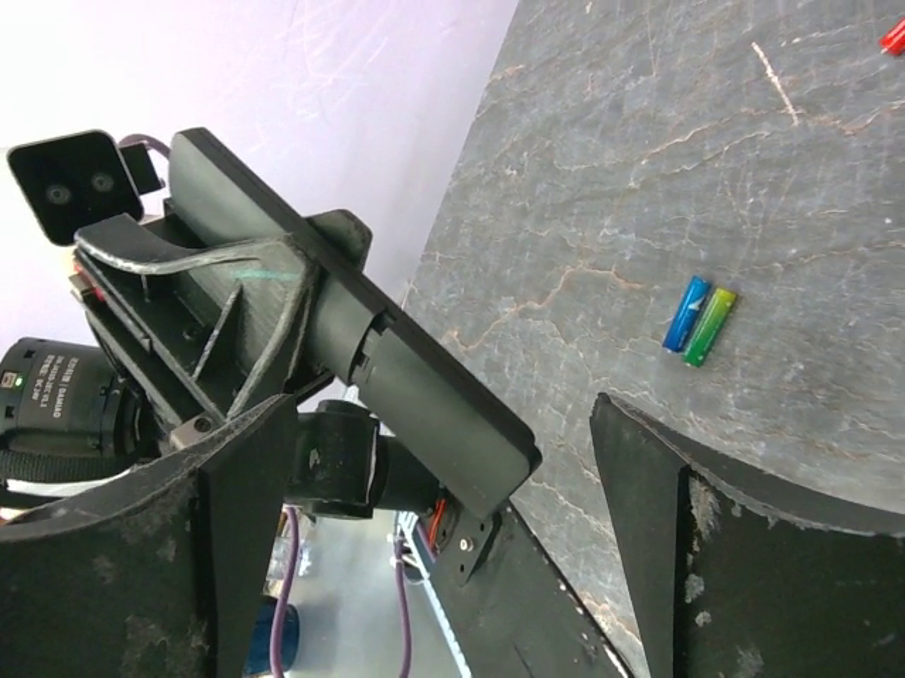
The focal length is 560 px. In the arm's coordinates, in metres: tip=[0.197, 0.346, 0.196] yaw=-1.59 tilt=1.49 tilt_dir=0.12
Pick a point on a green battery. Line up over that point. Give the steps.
Green battery: pixel (721, 302)
Where the gripper would land: (452, 409)
Gap right in the image ~ -0.010 m, after correcting for the viewing angle (in raw pixels, the point is right of the landing spot)
Gap up in the image ~ 0.099 m
Image right, in the arm's axes = (cos(yaw), sin(yaw)) = (cos(-1.59), sin(-1.59)) = (-0.019, -1.000)
Image up, in the arm's axes = (-sin(yaw), cos(yaw)) = (1.000, -0.019)
Move = gap right * image right + gap up * image up = -0.010 * (-0.019, -1.000) + 0.099 * (1.000, -0.019) = (0.099, 0.008) m
Target = tip + move = (0.197, 0.346) + (0.099, 0.008) = (0.296, 0.354) m
Distance to move = sqrt(0.099**2 + 0.008**2) = 0.099 m
Lined up already (within 0.02 m)? 0.099 >= 0.02, so no
